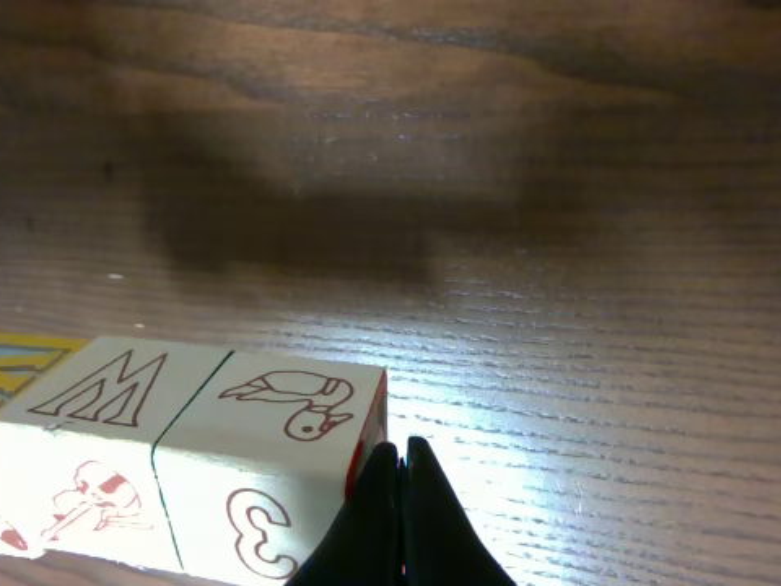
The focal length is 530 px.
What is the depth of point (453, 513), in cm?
6.6
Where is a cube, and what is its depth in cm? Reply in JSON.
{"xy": [75, 433], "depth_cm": 8.2}
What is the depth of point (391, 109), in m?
0.142
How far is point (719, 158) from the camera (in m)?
0.125
